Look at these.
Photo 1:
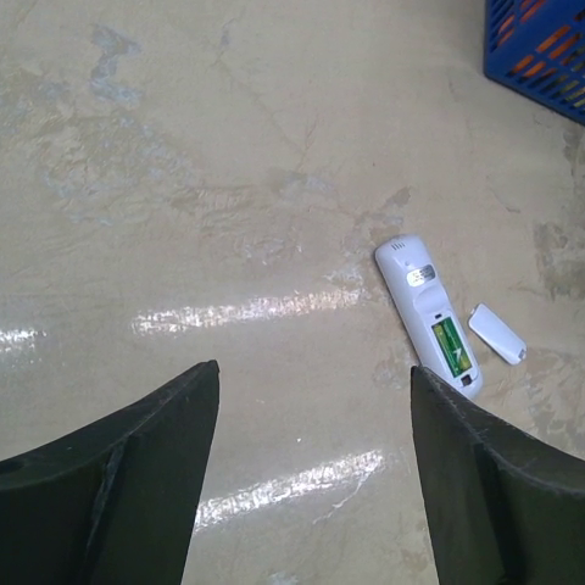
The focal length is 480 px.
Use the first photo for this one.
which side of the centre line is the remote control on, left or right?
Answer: Right
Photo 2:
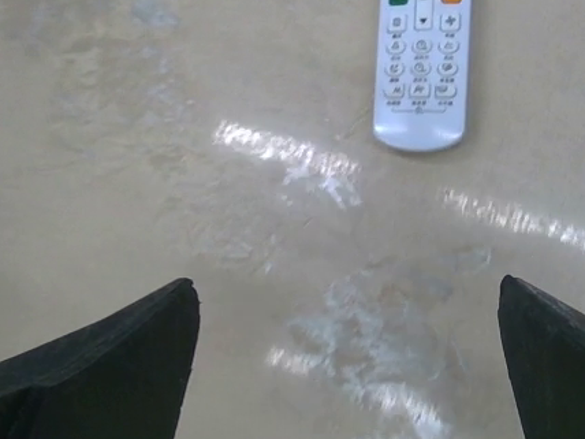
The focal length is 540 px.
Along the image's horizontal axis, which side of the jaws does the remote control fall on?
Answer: Right
